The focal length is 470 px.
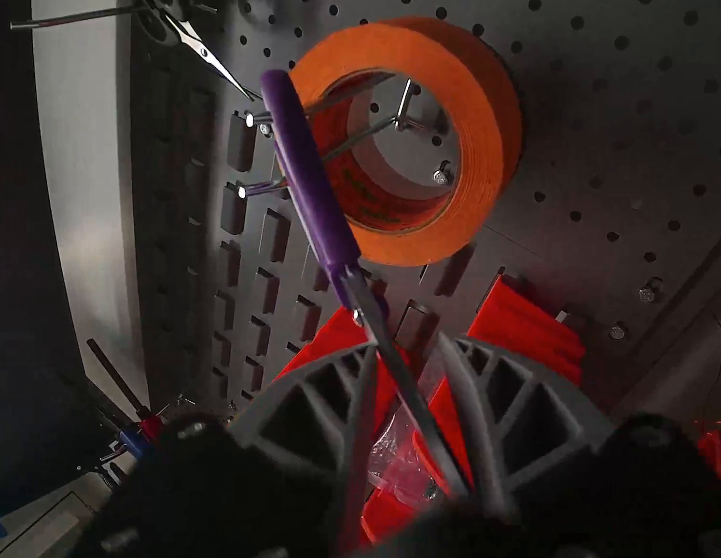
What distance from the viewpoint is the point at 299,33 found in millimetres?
316

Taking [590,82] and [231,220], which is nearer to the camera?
[590,82]

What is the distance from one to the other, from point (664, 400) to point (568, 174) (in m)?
0.177

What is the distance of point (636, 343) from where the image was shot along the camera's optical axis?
29.0 cm

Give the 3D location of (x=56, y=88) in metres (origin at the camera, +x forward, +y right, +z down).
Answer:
(0.752, -0.524, -0.310)

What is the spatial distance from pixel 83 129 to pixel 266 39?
1.920ft

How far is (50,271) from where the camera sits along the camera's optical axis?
73.7cm

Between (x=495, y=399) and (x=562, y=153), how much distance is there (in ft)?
0.686

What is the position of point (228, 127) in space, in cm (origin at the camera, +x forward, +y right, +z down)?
(40.2, -11.7, -12.9)

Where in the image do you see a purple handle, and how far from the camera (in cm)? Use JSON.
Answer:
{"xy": [304, 165], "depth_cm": 12.7}

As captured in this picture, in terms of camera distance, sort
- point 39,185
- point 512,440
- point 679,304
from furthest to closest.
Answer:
1. point 39,185
2. point 679,304
3. point 512,440

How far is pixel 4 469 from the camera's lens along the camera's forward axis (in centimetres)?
84.5

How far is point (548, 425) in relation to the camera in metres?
0.086

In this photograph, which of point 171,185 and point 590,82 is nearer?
point 590,82

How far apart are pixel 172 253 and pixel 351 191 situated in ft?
1.212

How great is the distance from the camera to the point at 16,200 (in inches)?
24.17

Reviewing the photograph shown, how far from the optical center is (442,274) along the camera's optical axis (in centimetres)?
35.0

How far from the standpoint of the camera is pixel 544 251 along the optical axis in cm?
29.5
